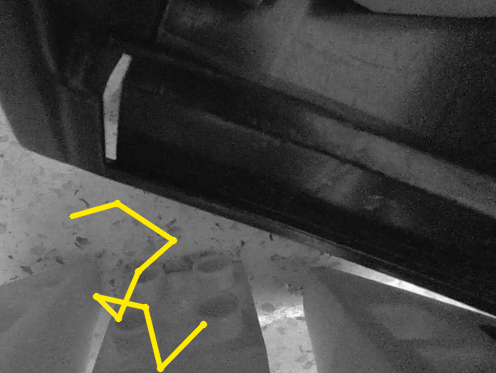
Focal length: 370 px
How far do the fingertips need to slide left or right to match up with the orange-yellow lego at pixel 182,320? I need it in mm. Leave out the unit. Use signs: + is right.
-4
